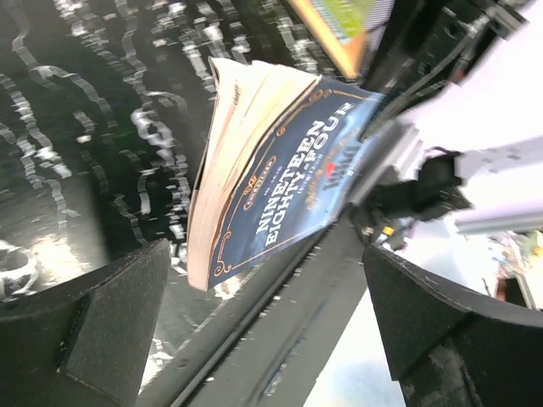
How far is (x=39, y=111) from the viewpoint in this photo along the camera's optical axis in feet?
0.830

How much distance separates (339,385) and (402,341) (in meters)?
0.373

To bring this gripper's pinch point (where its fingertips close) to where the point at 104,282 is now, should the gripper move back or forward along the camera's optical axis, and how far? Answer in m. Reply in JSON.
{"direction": "back", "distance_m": 0.058}

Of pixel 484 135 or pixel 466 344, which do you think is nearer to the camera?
pixel 466 344

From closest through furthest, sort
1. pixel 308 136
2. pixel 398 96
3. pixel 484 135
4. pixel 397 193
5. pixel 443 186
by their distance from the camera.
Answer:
pixel 308 136 → pixel 398 96 → pixel 443 186 → pixel 397 193 → pixel 484 135

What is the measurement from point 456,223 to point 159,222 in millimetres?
794

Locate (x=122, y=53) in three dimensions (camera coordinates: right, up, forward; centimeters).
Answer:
(-14.1, 14.4, 30.8)

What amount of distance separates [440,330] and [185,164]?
0.960 ft

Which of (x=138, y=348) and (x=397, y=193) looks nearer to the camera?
(x=138, y=348)

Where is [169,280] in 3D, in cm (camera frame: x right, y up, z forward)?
(-9.4, -6.7, 30.0)

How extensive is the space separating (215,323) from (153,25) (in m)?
0.311

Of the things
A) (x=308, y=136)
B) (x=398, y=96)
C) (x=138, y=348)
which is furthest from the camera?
(x=398, y=96)

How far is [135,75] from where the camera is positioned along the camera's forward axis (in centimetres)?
31.4

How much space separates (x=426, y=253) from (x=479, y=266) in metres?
0.320

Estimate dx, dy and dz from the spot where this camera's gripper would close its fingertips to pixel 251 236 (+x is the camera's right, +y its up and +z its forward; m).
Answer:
(-0.012, -0.001, 0.073)

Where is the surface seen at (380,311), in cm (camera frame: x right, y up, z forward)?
(4.1, -4.0, 12.6)

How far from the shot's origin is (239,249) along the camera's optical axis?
21.6 cm

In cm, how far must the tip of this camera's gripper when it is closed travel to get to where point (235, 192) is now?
4.6

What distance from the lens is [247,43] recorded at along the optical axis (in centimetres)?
43.1

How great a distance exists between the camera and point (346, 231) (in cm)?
50.1

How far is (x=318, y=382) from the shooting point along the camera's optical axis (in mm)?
399

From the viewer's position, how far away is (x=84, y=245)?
25.8 centimetres

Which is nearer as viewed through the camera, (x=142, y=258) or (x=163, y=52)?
(x=142, y=258)

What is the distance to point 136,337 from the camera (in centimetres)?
11.0

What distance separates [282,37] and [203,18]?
0.143 meters

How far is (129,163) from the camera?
0.294 meters

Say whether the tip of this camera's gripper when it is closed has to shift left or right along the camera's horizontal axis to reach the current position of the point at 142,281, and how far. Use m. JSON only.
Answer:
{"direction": "left", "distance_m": 0.043}
